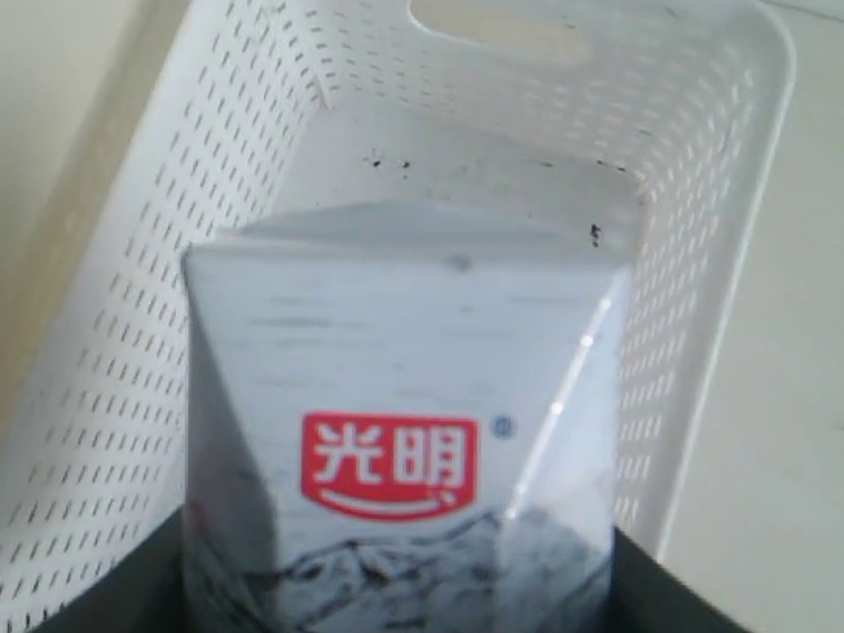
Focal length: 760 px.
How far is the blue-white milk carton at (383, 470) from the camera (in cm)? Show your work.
Physical size ~ 4.6 cm
Opposite edges: (189, 470), (613, 470)
Apparent size = 613 - 189 = 424 px
Distance from the camera = focal length * physical size / apparent size = 760 * 4.6 / 424 = 8.2 cm
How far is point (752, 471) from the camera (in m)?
0.247
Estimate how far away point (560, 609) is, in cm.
8.0
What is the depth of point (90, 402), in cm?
19.9
